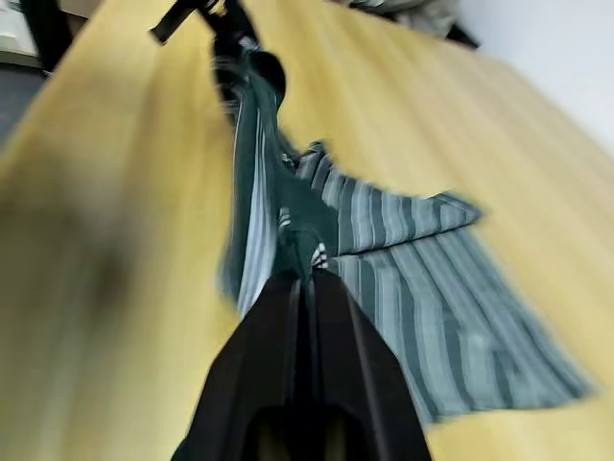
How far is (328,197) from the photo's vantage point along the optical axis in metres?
0.319

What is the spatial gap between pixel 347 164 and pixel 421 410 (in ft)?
0.931

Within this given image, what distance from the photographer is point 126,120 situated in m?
0.316

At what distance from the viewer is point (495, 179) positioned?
469 mm

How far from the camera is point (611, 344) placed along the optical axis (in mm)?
308

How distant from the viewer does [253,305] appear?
73 millimetres

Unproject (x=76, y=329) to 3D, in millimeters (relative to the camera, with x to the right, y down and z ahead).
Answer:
(-150, 52, 189)

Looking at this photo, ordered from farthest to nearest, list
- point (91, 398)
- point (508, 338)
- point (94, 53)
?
point (94, 53), point (508, 338), point (91, 398)

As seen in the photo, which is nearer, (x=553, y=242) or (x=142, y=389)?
(x=142, y=389)

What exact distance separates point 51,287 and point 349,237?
9.42 inches

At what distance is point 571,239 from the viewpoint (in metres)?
0.419

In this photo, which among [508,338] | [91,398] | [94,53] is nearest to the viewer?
[91,398]

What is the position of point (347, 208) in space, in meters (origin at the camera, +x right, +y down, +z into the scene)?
(0.044, -0.045, 0.317)

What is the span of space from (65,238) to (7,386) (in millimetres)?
105

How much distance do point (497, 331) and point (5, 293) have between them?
0.388 m

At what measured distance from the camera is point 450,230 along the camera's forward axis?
348 millimetres

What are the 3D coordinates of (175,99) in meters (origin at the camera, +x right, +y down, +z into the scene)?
(-0.162, -0.185, 0.359)

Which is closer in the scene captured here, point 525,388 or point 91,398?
point 91,398

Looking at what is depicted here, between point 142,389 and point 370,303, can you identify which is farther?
point 370,303

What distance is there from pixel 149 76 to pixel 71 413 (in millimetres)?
382

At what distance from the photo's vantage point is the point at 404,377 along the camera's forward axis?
60 millimetres

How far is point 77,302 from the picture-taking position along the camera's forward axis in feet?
0.650

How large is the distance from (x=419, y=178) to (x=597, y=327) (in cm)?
26.5
